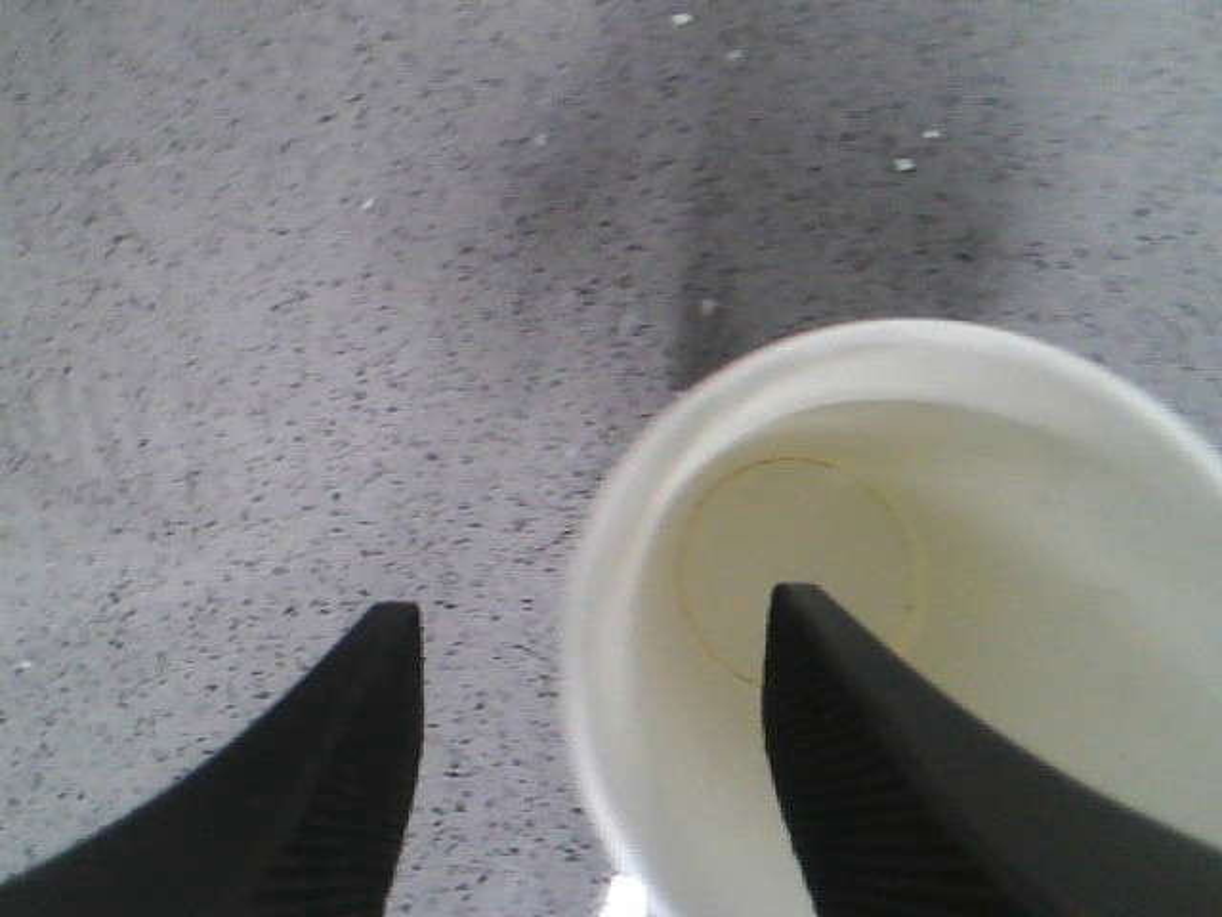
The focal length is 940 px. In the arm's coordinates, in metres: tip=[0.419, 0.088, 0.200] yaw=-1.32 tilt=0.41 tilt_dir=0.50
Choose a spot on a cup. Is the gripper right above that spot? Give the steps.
Cup: at (1007, 511)
Where the gripper would land: (592, 647)
Gap right in the image: about 0.067 m
Gap up in the image: about 0.016 m
Image right, in the arm's axes = (cos(yaw), sin(yaw)) = (cos(-1.32), sin(-1.32)) = (0.248, -0.969)
Image up, in the arm's axes = (-sin(yaw), cos(yaw)) = (0.969, 0.248)
Move = gap right * image right + gap up * image up = 0.067 * (0.248, -0.969) + 0.016 * (0.969, 0.248) = (0.032, -0.061) m
New position = tip + move = (0.419, 0.088) + (0.032, -0.061) = (0.451, 0.027) m
Distance to move = sqrt(0.032^2 + (-0.061)^2) = 0.069 m
Lined up (within 0.02 m)? 0.069 >= 0.02, so no
